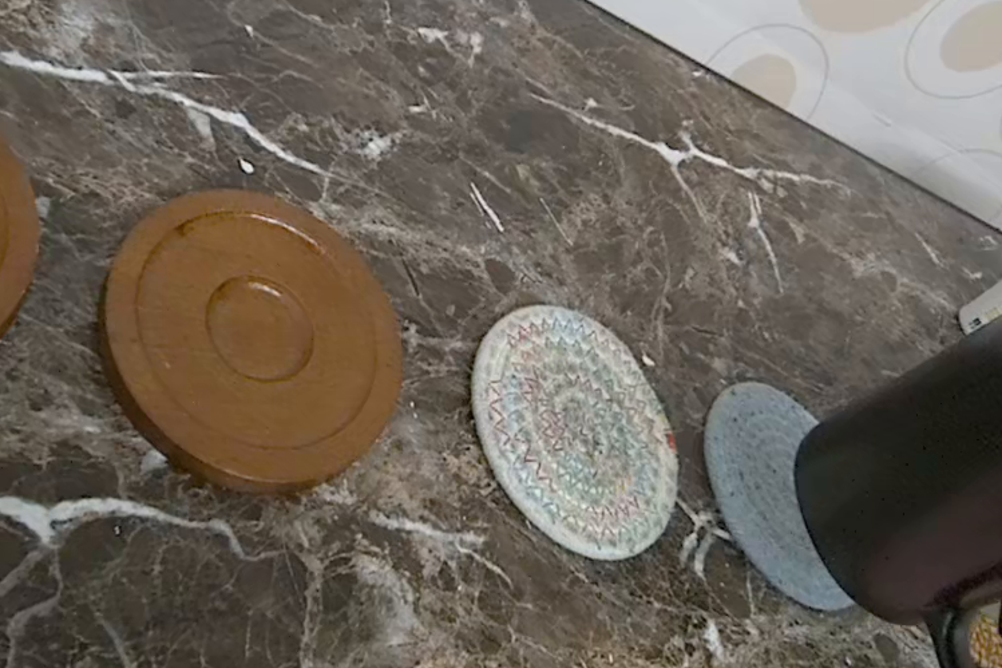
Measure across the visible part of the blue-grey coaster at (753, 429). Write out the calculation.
Real size ≈ 9.9 cm
Opposite edges: (747, 382), (793, 598)
Apparent size = √((793 − 747)² + (598 − 382)²) = 221 px
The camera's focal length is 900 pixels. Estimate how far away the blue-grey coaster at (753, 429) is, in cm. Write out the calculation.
Distance = focal length × real size / apparent size = 900 × 9.9 / 221 = 40.3 cm
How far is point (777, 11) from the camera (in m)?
0.62
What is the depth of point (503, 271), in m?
0.41
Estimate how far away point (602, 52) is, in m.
0.55
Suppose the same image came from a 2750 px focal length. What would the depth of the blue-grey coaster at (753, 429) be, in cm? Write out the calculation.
Distance = focal length × real size / apparent size = 2750 × 9.9 / 221 = 123.2 cm
